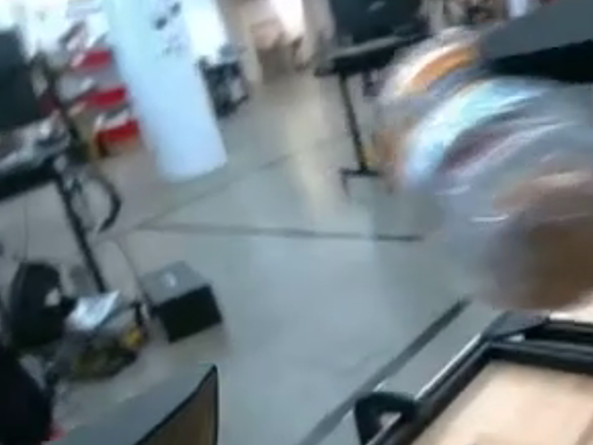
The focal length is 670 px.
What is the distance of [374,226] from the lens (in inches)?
153.42

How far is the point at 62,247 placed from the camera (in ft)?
11.414

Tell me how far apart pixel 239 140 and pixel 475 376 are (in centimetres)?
538.0

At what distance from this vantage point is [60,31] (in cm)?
524.1

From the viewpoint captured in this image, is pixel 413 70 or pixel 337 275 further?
pixel 337 275

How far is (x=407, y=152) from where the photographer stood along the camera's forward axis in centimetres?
13.2

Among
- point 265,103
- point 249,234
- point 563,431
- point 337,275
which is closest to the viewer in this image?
point 563,431

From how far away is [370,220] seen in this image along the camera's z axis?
13.129 ft

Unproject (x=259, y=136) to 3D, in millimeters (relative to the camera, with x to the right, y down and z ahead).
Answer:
(-301, -743, 5958)

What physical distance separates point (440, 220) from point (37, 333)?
298.9 cm

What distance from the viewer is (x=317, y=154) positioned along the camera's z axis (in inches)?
217.88

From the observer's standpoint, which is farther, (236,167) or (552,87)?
(236,167)

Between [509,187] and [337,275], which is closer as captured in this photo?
[509,187]

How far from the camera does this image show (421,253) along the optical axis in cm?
336.2

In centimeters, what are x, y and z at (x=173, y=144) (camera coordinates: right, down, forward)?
(-90.9, -57.9, 520.7)

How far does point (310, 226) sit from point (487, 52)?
4.020 metres

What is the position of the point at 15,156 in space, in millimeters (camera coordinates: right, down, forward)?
(-1119, -258, 2829)

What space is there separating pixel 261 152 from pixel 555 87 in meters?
5.663

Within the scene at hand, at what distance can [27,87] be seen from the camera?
2817 millimetres

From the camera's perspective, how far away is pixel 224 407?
242.3cm

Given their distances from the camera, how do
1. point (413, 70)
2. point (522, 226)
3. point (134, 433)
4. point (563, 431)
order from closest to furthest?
1. point (134, 433)
2. point (522, 226)
3. point (413, 70)
4. point (563, 431)

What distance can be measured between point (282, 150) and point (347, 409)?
375.4 centimetres

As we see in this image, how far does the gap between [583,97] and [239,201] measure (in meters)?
4.801
